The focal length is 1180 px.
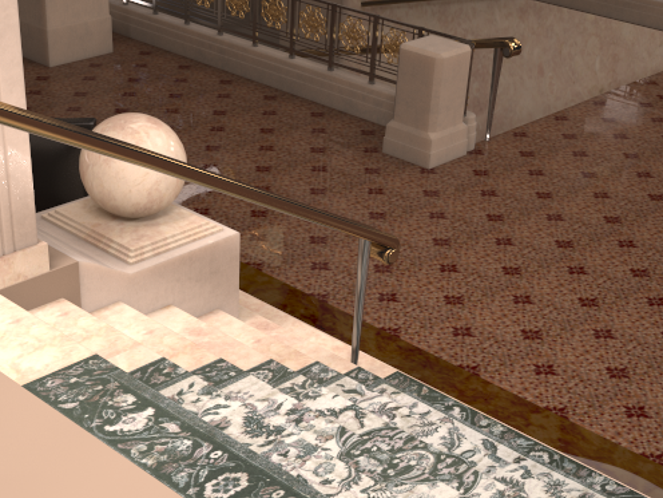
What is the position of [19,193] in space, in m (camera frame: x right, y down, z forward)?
(-1.23, -0.22, 4.64)

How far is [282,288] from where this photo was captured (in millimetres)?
6920

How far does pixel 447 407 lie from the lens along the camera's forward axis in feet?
18.3

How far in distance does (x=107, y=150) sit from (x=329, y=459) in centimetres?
130

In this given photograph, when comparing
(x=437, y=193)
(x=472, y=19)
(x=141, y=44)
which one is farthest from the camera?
(x=472, y=19)

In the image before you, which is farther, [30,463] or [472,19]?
[472,19]

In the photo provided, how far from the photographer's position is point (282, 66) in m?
10.1

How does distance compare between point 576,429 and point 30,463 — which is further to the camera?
point 576,429

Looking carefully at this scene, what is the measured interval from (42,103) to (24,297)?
5130 mm

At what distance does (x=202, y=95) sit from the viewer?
9.97 metres

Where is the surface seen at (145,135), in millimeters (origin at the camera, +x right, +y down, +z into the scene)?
(-844, -505, 5380)

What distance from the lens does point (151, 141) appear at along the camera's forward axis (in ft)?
17.6

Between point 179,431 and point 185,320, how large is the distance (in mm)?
1514

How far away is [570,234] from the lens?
307 inches

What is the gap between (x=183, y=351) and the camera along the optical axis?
190 inches

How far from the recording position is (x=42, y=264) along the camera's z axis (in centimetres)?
481

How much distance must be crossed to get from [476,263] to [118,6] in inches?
217

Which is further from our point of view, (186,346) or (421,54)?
(421,54)

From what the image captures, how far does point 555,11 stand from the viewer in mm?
13101

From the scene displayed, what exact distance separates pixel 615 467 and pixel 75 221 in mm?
2777

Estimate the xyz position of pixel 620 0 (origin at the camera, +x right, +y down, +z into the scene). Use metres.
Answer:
(2.92, -2.47, 12.60)

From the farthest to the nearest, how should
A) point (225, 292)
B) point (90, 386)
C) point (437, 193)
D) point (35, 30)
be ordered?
point (35, 30)
point (437, 193)
point (225, 292)
point (90, 386)

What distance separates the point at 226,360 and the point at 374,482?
112 cm
